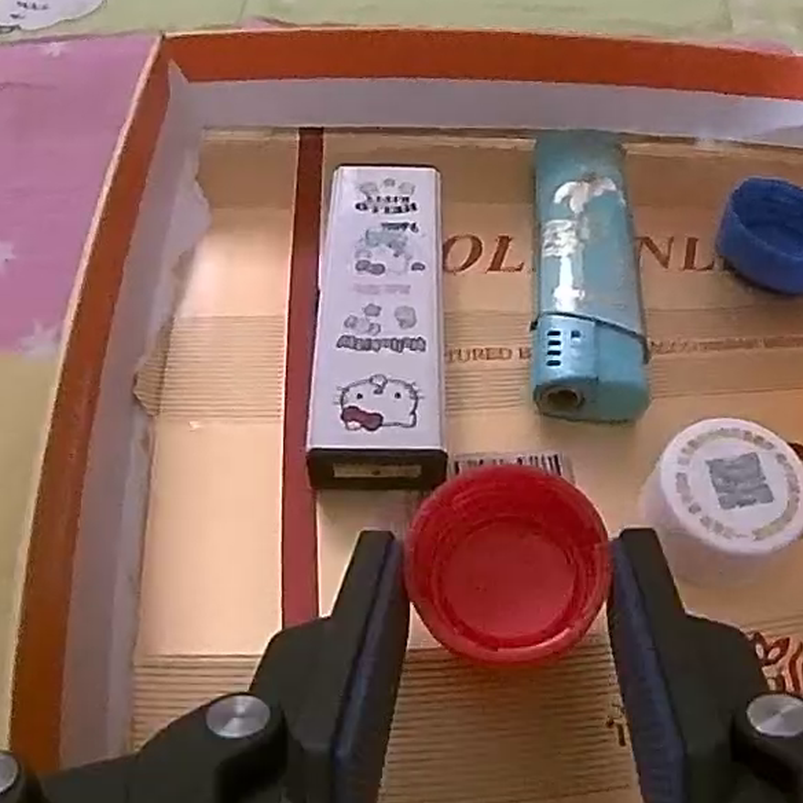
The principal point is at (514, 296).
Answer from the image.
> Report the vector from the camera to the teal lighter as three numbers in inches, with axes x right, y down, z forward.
[0.6, 0.1, 6.3]
